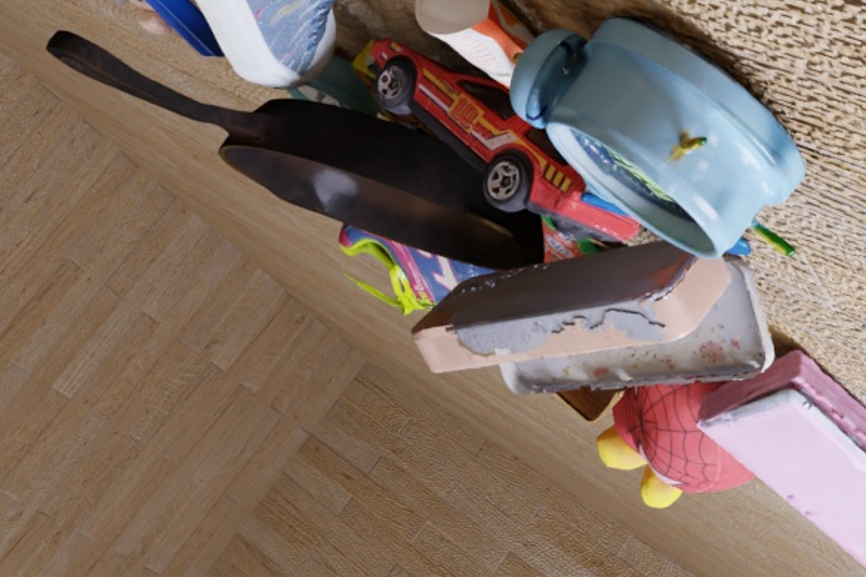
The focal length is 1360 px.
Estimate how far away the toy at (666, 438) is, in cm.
106.0
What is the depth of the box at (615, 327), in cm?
84.2
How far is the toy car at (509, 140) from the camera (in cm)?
78.0
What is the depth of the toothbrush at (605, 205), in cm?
73.6
